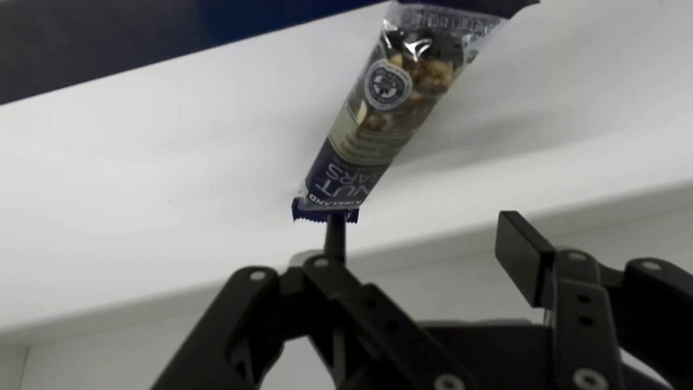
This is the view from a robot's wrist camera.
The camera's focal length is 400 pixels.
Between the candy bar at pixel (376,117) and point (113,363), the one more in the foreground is the candy bar at pixel (376,117).
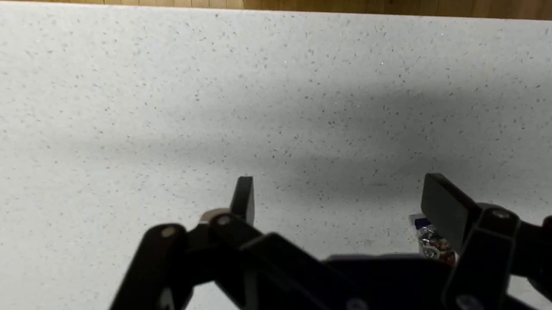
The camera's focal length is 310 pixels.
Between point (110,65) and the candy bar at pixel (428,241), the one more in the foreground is point (110,65).
